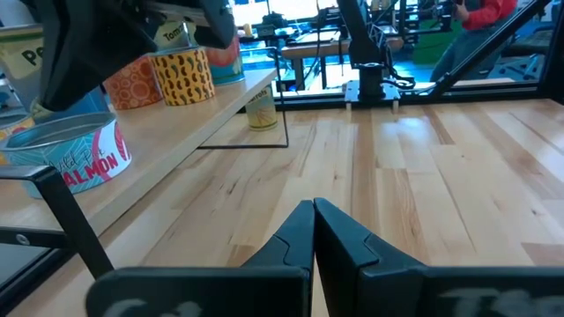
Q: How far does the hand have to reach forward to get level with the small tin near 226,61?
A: about 12in
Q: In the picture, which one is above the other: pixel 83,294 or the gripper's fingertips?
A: the gripper's fingertips
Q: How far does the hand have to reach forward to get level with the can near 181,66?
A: about 9in
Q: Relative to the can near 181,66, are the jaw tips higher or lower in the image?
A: lower
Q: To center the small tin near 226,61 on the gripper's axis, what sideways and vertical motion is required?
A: 4in left, 2in up
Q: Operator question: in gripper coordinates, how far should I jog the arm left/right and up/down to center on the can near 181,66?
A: 5in left, 2in up
